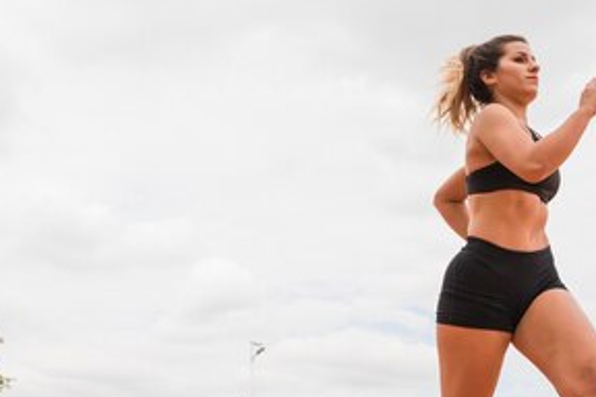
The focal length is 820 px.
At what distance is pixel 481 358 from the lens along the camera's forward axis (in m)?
3.03

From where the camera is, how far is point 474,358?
9.95 feet

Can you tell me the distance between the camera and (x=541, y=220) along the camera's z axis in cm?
318

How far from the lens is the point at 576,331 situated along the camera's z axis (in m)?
2.90

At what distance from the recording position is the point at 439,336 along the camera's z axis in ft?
10.1

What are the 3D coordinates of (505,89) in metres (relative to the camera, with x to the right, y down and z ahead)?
(0.84, -0.43, 3.43)

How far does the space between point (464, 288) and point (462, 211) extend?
68 centimetres

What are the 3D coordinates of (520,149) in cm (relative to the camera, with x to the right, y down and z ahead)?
(78, -17, 296)

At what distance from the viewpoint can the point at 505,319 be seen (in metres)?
2.99

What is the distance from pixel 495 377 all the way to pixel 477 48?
1411mm

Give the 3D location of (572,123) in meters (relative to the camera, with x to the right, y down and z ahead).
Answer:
(0.93, -0.25, 2.88)

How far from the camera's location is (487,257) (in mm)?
3066

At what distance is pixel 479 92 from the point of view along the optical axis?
3551 millimetres

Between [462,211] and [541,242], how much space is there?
0.57 m

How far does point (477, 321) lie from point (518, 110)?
0.96m

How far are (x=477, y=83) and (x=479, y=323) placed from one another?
1.09m

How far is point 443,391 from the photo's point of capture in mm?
3185
